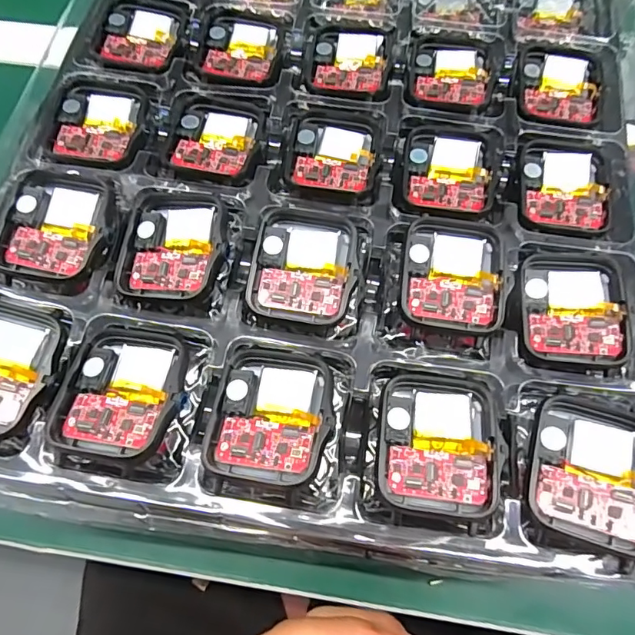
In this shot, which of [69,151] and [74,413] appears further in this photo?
[69,151]

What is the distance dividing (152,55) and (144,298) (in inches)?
4.87

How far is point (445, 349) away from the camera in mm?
174

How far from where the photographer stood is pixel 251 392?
0.159 m

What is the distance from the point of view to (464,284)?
0.172 metres

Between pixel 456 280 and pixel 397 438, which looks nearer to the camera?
pixel 397 438

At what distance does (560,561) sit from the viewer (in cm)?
13.8

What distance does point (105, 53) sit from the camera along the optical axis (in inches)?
8.60

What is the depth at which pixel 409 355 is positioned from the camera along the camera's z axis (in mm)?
172

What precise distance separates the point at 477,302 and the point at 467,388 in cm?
3.2

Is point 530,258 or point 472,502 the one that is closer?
point 472,502

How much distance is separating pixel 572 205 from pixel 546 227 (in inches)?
0.63

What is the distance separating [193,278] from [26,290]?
67 millimetres

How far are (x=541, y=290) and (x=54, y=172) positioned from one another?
7.59 inches

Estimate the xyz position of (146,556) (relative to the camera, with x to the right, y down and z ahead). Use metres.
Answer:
(-0.081, 0.114, 0.225)

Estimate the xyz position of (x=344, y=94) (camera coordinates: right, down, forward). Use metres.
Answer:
(0.012, -0.100, 0.213)

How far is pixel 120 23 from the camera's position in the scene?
0.738 ft

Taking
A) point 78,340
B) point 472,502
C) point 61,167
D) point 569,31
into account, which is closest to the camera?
point 472,502

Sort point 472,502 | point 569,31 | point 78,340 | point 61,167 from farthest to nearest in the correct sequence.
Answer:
point 569,31
point 61,167
point 78,340
point 472,502

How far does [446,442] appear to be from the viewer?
152mm

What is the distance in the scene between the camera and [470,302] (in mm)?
170

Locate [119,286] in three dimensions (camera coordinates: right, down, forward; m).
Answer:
(-0.072, -0.011, 0.173)

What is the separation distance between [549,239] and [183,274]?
141mm
